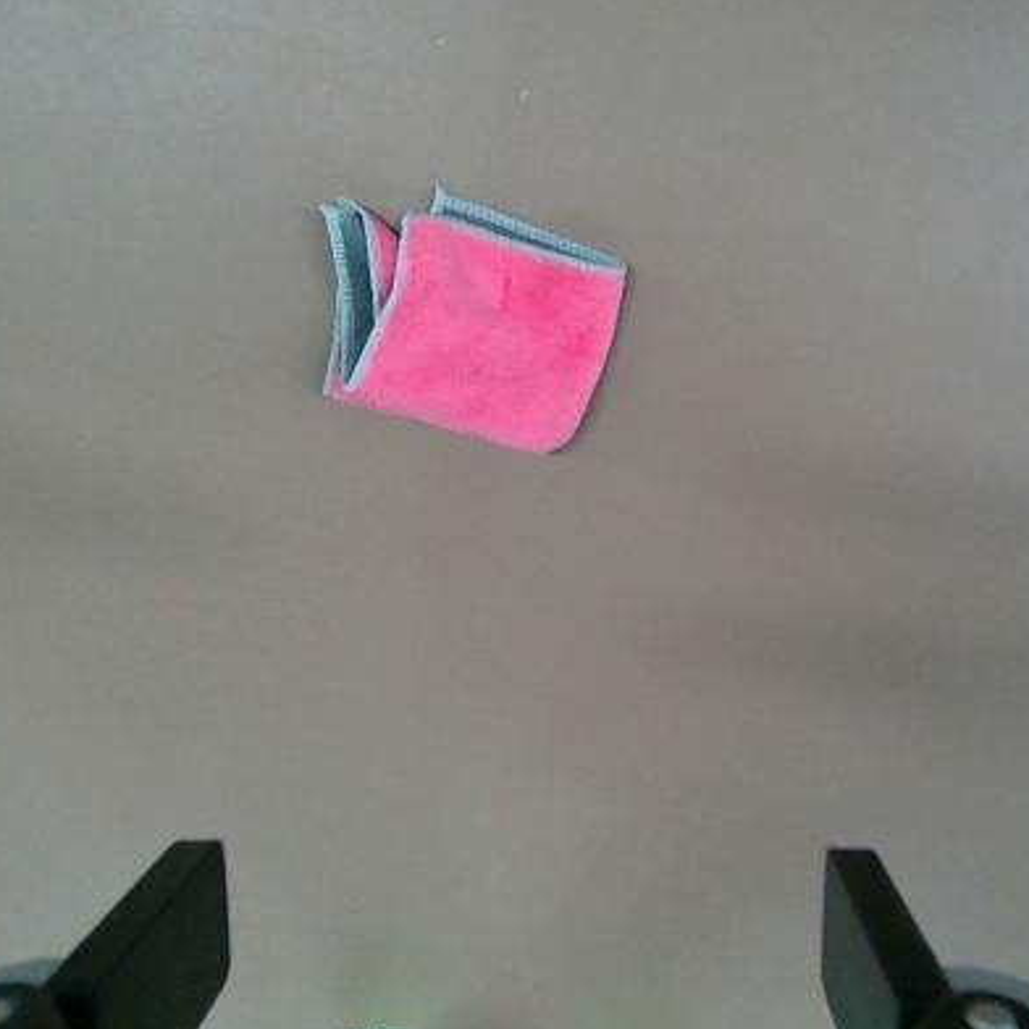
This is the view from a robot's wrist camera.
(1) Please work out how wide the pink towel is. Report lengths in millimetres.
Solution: 149 mm.
